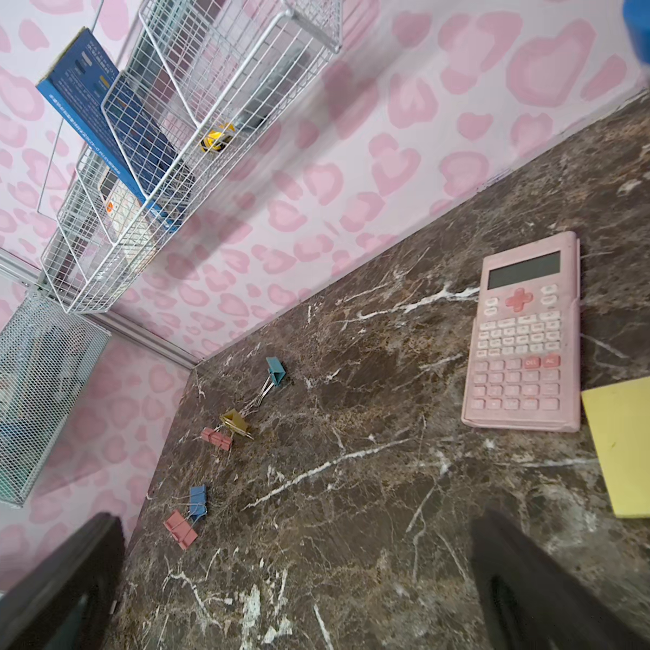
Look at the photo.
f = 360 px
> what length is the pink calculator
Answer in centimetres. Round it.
16 cm
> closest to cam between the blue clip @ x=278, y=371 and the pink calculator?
the pink calculator
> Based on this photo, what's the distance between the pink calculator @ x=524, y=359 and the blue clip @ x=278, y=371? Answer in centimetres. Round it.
36 cm
